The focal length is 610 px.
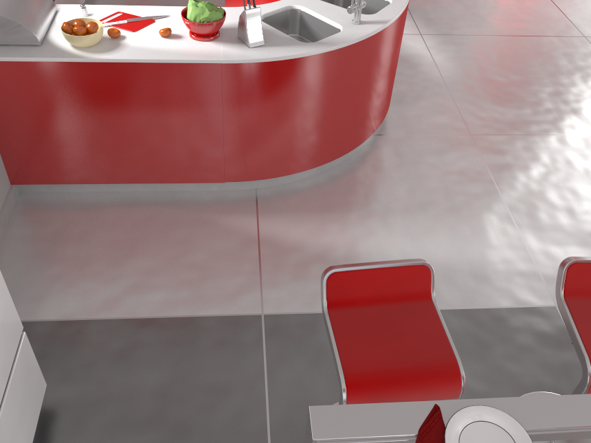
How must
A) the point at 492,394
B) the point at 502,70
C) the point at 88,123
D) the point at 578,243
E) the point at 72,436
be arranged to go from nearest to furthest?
1. the point at 72,436
2. the point at 492,394
3. the point at 88,123
4. the point at 578,243
5. the point at 502,70

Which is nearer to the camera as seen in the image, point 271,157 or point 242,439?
point 242,439

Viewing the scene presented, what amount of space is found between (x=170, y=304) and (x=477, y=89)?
2.97 metres

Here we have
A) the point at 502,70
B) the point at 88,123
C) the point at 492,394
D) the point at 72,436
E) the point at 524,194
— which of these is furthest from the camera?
the point at 502,70

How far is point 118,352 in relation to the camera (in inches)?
109

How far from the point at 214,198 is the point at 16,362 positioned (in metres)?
1.63

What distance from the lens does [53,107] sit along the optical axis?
10.2 ft

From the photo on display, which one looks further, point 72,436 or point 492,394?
point 492,394

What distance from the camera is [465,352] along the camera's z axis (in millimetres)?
2880

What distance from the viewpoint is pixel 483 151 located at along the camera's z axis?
407 centimetres

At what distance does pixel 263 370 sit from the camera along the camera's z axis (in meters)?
2.75

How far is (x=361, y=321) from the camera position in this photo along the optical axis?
205cm

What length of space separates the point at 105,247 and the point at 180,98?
89 cm

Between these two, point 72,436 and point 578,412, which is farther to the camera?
point 72,436

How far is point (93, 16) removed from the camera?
10.7 feet

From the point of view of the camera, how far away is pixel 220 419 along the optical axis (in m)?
2.56

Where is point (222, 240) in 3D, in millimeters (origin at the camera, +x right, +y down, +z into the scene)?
(-400, 101, 3331)

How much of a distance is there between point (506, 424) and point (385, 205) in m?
2.20

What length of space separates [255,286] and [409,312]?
3.86 feet

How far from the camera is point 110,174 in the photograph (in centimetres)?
344

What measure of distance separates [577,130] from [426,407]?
3.43 meters

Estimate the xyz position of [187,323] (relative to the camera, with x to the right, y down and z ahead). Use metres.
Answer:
(-0.51, 0.49, 2.91)

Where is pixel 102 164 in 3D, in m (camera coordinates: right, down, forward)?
(-1.08, -0.32, 3.38)
